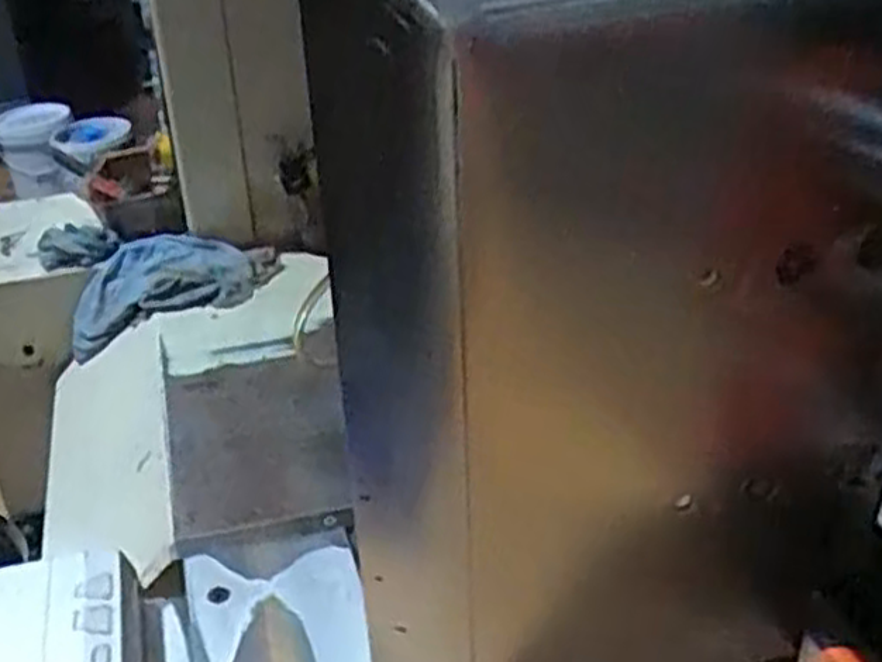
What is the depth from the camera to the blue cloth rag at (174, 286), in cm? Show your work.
Opposite edges: (72, 327), (278, 255)
True size across the view ~ 32.3 cm
Size in the image = sqrt((278 - 72)**2 + (327 - 255)**2) = 218 px
Focal length ~ 990 px
Depth = focal length * true size / size in the image = 990 * 32.3 / 218 = 146.7 cm
